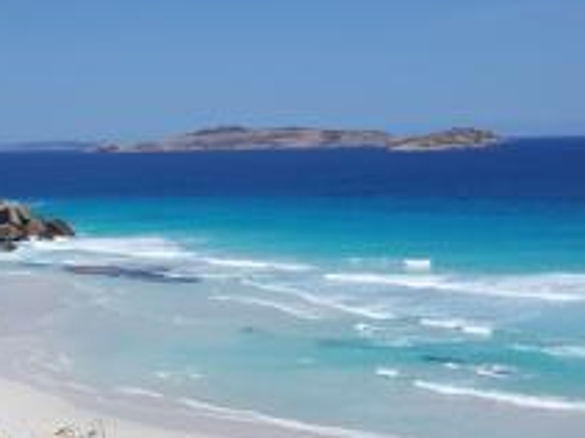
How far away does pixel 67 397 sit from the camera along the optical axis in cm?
2786

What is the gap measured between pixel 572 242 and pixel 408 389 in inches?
1668

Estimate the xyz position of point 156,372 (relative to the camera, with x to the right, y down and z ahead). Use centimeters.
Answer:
(-300, 340, 3089)

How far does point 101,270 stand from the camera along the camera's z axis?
56.5 meters

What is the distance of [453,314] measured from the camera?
41.4 meters

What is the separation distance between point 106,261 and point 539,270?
718 inches

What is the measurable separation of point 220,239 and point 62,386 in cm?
4780

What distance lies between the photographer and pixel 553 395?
93.9ft

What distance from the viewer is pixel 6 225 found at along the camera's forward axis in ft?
245

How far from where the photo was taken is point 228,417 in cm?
2603

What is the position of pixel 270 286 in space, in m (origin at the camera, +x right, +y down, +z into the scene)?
(-0.80, 2.41, 50.02)

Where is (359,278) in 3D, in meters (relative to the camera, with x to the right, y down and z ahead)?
(2.47, 2.26, 53.41)

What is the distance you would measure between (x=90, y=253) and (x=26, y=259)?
410 centimetres

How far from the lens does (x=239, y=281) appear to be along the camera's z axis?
5233 centimetres

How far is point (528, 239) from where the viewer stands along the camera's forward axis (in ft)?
237

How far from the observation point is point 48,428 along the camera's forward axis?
2437 cm
